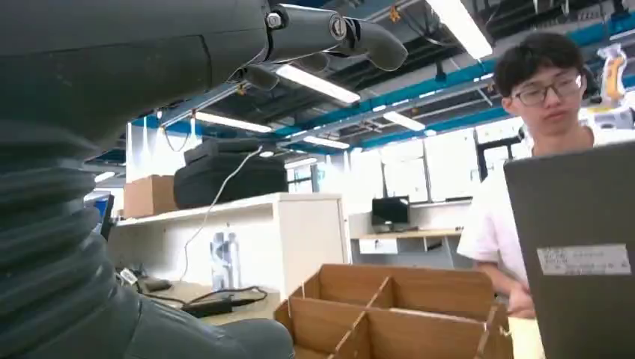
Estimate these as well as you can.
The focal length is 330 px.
| box position in the image | x=396, y=314 |
